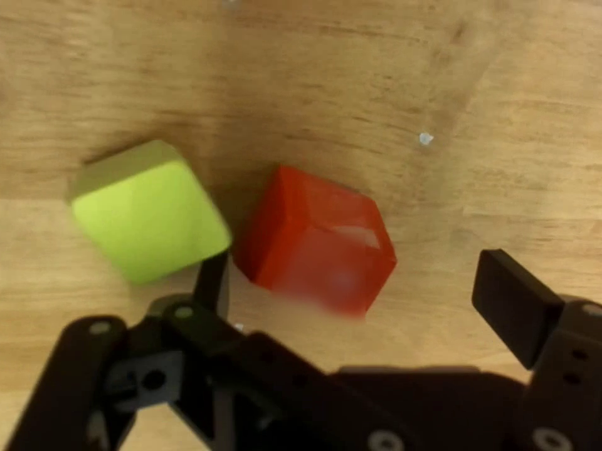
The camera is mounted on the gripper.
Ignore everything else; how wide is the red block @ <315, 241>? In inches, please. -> I'd say 1.9in.
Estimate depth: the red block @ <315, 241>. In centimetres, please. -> 13.3cm from the camera.
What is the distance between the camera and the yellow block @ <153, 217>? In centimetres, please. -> Maybe 12.1cm.
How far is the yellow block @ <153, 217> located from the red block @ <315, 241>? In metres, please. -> They're about 0.046m apart.
